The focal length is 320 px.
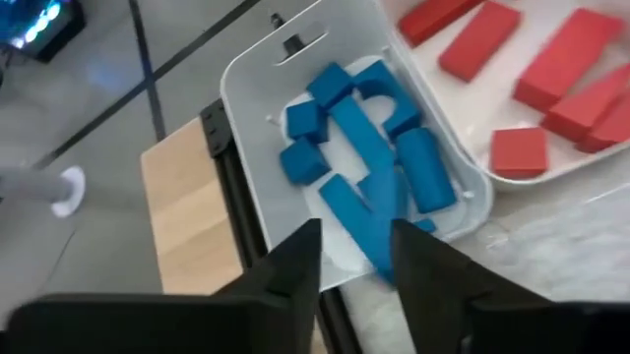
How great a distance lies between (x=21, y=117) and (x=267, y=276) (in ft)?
10.538

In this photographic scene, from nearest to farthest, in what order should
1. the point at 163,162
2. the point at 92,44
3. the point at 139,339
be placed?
the point at 139,339, the point at 163,162, the point at 92,44

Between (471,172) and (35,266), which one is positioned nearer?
(471,172)

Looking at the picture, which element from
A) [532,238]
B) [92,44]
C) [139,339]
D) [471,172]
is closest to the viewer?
[139,339]

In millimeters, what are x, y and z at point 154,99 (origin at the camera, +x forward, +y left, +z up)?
(1761, 911, 446)

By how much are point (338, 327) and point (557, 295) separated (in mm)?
155

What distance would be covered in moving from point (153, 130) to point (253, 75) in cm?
166.5

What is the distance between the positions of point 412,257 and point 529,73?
20.6 centimetres

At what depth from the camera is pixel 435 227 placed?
238 mm

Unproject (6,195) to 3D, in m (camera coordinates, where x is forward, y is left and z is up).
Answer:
(1.612, 1.591, -0.078)

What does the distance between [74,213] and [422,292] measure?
7.484 feet

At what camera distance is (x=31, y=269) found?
189.4cm

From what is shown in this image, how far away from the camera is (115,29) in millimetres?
2063

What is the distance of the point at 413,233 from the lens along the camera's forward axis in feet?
0.296

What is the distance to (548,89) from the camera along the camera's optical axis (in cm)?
21.1

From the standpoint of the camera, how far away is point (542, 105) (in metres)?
0.223

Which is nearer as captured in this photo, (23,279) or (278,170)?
(278,170)

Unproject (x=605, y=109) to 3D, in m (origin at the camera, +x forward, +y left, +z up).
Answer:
(0.197, -0.180, 0.044)

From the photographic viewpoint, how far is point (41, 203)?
1999mm

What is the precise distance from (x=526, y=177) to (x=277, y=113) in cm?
22.1

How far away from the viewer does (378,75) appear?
0.260 metres

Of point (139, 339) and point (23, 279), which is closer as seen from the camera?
point (139, 339)

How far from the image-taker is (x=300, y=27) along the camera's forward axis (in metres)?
0.253
